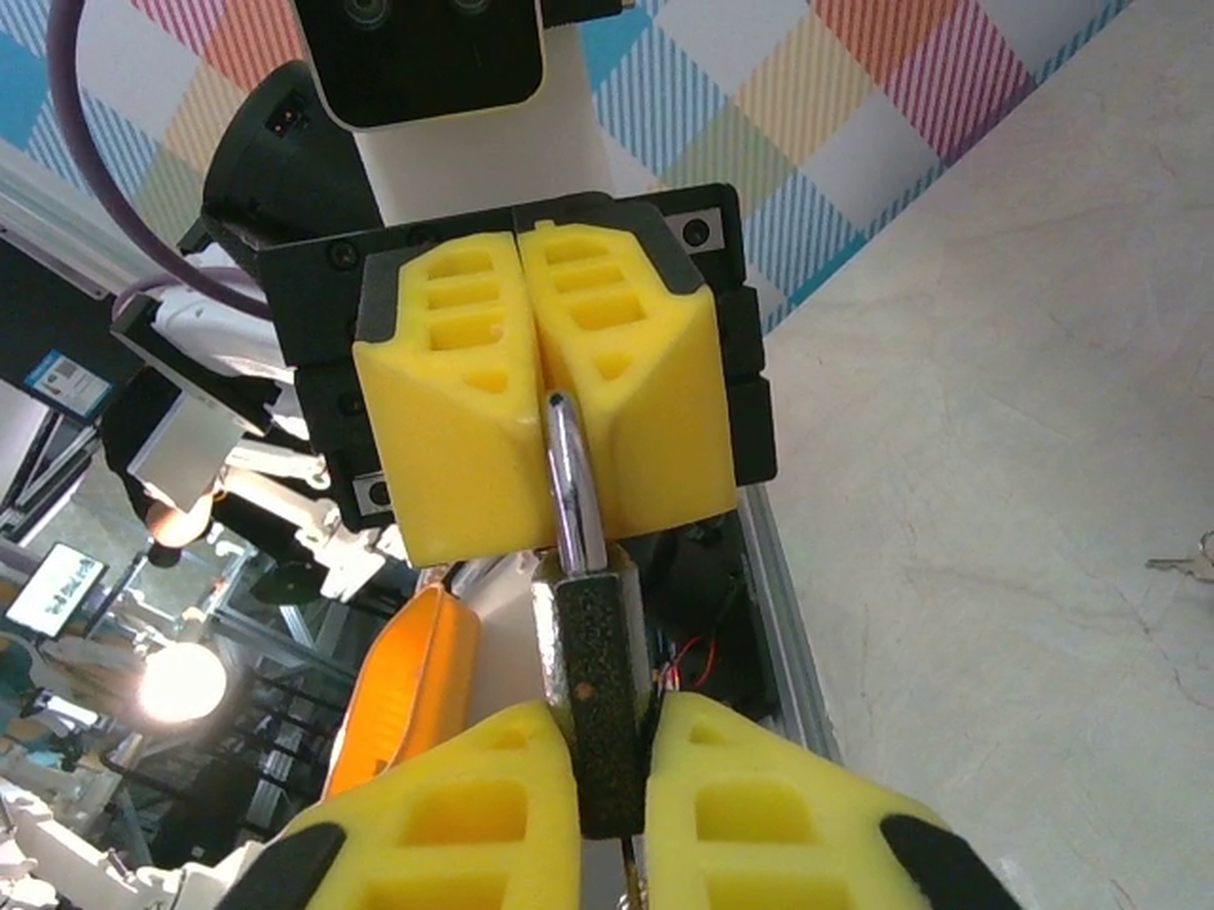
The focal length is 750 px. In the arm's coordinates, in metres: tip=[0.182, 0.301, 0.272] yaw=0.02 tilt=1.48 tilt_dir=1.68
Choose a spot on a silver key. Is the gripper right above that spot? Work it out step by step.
Silver key: pixel (1199, 567)
Spot straight below the gripper: below the picture
Error right in the picture ≈ 0.074 m
Error up in the picture ≈ 0.163 m
Picture right, in the arm's axes = (cos(yaw), sin(yaw)) = (cos(0.02), sin(0.02)) = (1.000, 0.020)
Picture up, in the arm's axes = (-sin(yaw), cos(yaw)) = (-0.020, 1.000)
Move = error right * picture right + error up * picture up = 0.074 * (1.000, 0.020) + 0.163 * (-0.020, 1.000) = (0.071, 0.164) m
Target = tip + move = (0.182, 0.301) + (0.071, 0.164) = (0.253, 0.465) m
Distance to move = sqrt(0.071^2 + 0.164^2) = 0.179 m
Lined up (within 0.02 m)? 0.179 >= 0.02, so no
